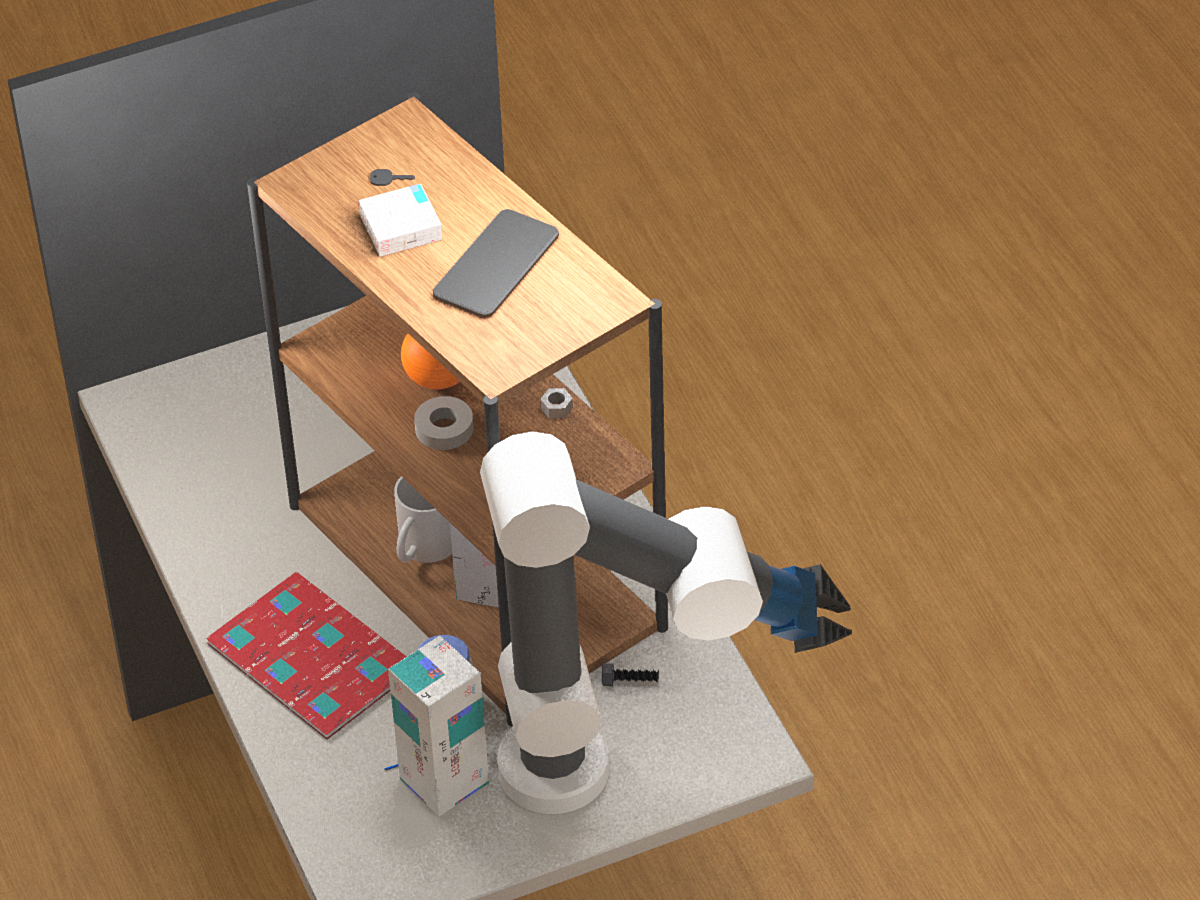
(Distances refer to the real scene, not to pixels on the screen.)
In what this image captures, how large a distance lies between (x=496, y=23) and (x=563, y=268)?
2214mm

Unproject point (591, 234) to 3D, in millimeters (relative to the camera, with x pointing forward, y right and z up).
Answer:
(5868, -13, 342)

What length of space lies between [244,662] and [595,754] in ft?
1.48

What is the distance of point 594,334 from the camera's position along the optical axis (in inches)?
157.69

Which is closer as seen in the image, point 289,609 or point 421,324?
point 421,324

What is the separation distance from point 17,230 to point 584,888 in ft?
5.24

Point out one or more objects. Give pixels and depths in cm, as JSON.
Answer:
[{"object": "phone", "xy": [495, 263], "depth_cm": 407.3}, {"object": "bolt", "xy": [626, 675], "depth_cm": 436.4}]

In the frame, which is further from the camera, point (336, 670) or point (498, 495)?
point (336, 670)

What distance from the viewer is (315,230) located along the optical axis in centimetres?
412.9

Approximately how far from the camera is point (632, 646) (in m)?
4.42

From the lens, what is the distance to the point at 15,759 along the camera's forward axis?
5.17 meters

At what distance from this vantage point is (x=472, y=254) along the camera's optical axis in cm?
408.4

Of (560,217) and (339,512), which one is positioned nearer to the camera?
(339,512)

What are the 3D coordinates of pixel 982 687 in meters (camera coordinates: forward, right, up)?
(5.216, 0.540, -0.335)

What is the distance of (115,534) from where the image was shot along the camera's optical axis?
16.210 feet

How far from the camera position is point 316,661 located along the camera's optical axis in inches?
173.28

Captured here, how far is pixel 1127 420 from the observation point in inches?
218.93

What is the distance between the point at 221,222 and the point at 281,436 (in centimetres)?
31.8
